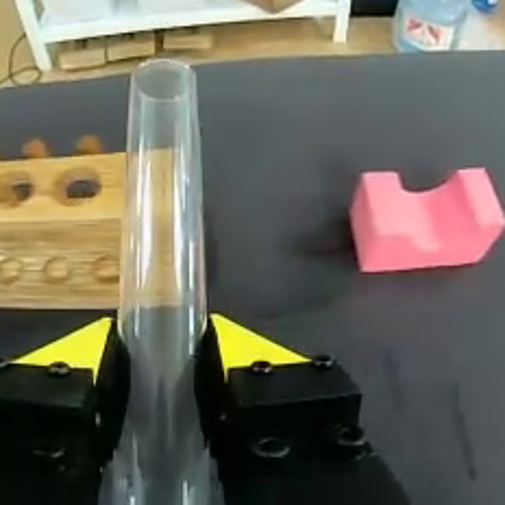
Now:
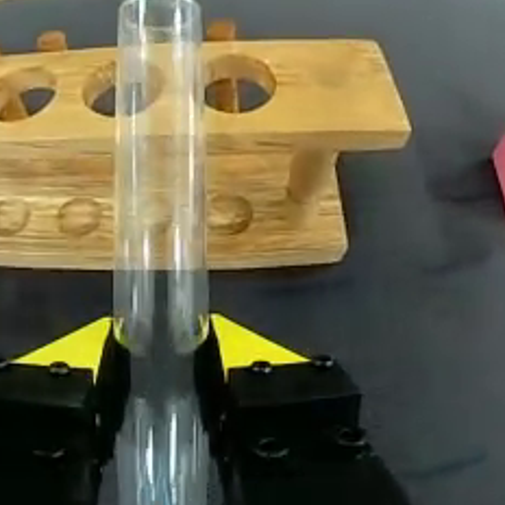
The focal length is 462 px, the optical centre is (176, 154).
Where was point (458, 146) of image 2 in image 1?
[318, 209]
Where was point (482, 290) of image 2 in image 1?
[323, 327]
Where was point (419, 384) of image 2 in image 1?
hidden
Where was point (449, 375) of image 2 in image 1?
hidden
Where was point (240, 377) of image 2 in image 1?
on the gripper
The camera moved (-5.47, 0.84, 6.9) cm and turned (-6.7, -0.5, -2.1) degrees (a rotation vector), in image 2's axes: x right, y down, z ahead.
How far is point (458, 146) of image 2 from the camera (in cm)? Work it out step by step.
Same point in image 1: (318, 209)
Lens distortion: too large to triangulate
Estimated depth ≈ 20.2 cm
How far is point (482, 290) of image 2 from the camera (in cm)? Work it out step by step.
Same point in image 1: (323, 327)
Lens distortion: too large to triangulate
Estimated depth ≈ 15.9 cm
